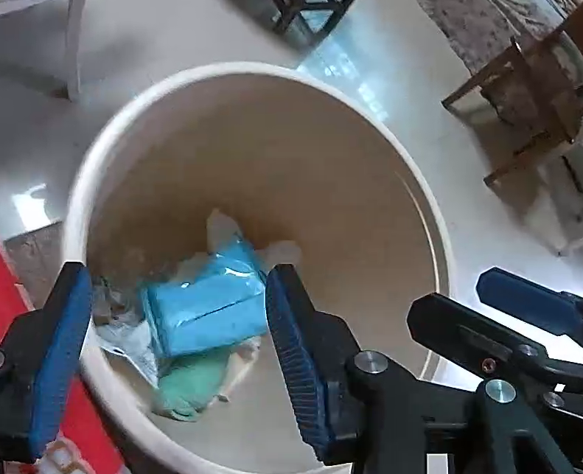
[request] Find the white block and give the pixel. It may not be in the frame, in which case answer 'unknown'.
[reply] unknown
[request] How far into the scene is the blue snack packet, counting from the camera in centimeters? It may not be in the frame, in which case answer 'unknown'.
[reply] 39.1 centimeters.
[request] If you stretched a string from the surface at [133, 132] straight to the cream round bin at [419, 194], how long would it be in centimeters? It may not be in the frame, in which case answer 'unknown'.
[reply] 21.0 centimeters.
